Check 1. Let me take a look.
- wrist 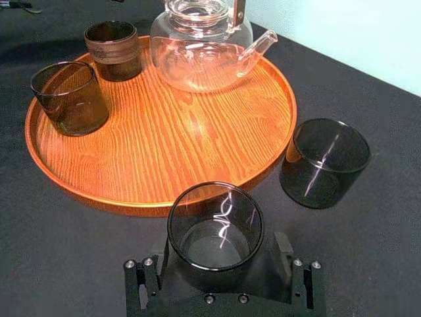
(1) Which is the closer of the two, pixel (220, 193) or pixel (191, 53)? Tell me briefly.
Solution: Pixel (220, 193), by the look of it.
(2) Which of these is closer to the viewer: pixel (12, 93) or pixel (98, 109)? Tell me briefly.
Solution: pixel (98, 109)
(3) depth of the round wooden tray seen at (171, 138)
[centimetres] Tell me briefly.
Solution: Maybe 30.3 cm.
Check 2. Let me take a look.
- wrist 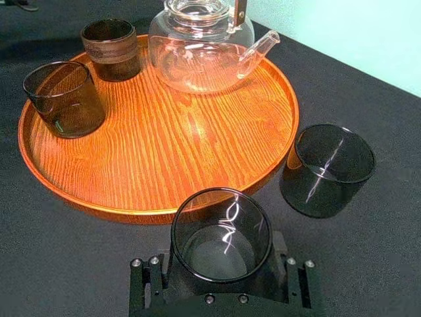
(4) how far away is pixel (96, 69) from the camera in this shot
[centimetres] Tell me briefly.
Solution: Pixel (96, 69) sits about 35.8 cm away.
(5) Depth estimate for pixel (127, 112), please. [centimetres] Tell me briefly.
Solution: That's 32.7 cm.
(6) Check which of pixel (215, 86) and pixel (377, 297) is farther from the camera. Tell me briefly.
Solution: Pixel (215, 86), by depth.
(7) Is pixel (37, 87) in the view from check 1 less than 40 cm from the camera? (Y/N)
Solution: Y
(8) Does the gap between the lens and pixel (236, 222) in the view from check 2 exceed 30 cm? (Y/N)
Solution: N
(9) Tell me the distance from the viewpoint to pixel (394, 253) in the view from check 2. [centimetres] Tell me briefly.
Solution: It's roughly 21.8 cm from the lens.
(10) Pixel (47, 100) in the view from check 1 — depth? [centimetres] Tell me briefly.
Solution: I'd estimate 26.2 cm.
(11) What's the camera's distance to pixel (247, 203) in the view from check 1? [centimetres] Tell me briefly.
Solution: That's 20.1 cm.
